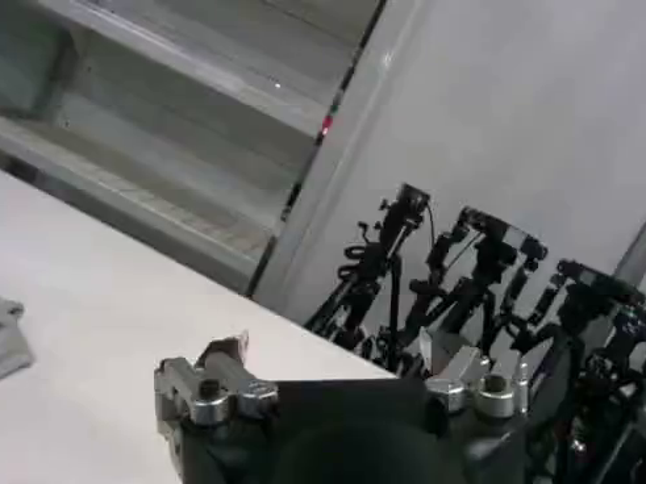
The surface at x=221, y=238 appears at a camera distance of 1123 millimetres.
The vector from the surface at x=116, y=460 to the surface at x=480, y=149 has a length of 1438 millimetres.
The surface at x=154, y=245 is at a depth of 1424 millimetres.
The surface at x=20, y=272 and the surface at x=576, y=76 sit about 1601 millimetres from each other.
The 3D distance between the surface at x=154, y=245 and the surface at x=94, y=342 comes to 1083 millimetres.
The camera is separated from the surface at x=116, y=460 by 291 millimetres.
